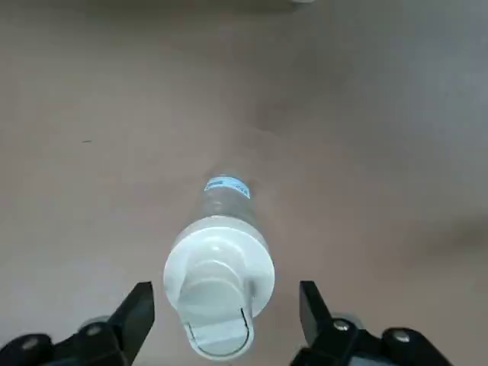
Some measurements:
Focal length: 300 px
in-plane offset from the gripper's centerline to the white flip cap:
left by 0.001 meters / up by 0.020 meters
